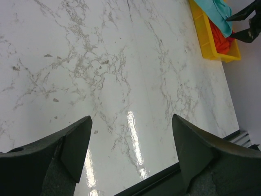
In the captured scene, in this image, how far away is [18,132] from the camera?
10.45 inches

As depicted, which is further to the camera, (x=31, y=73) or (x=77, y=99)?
(x=77, y=99)

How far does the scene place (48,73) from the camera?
31.1cm

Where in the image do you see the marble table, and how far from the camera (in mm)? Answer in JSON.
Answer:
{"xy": [130, 138], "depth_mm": 389}

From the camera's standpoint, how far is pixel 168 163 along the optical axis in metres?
0.442

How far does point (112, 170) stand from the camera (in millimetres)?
346

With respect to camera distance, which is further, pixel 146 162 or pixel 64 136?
pixel 146 162

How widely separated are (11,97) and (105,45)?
233mm

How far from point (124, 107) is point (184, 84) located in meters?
0.264

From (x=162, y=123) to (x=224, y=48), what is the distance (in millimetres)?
476

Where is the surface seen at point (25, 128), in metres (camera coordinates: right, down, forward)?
(-0.184, 0.050, 0.273)

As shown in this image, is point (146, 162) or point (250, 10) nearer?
point (146, 162)

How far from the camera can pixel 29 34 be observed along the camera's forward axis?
30.5 centimetres

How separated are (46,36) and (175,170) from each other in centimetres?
46.6

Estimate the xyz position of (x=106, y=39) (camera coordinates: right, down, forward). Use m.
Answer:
(-0.066, -0.151, 0.406)

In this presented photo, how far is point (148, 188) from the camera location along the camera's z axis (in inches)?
15.35

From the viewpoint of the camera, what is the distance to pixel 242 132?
0.755m

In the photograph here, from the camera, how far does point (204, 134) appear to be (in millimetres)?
97
